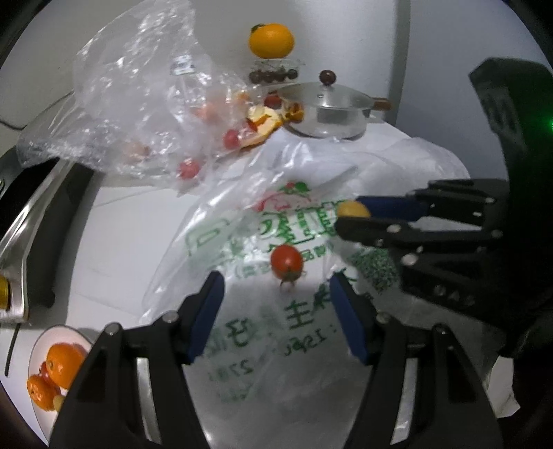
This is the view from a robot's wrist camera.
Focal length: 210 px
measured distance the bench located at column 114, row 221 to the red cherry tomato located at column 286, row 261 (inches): 9.2
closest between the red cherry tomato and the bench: red cherry tomato
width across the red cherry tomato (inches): 1.0
